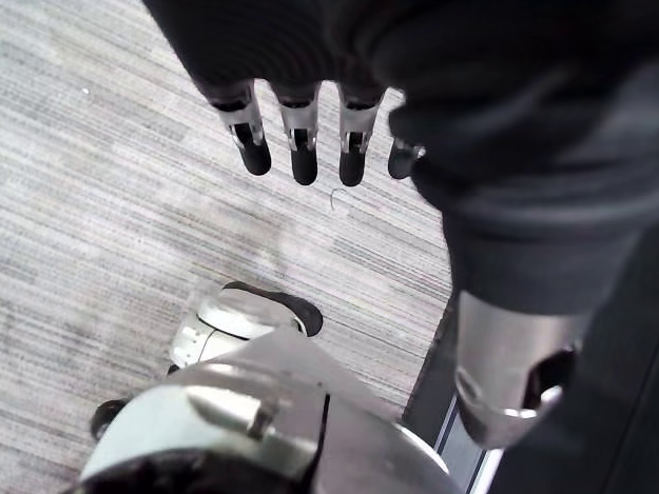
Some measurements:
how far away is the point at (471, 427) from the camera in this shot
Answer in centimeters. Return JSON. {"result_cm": 9.3}
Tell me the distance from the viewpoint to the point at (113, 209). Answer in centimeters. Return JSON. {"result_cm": 53.3}
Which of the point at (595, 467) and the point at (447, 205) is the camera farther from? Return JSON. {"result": "point at (595, 467)"}
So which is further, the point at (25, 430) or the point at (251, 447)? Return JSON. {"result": "point at (25, 430)"}
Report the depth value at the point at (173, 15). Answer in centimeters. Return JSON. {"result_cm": 7.6}
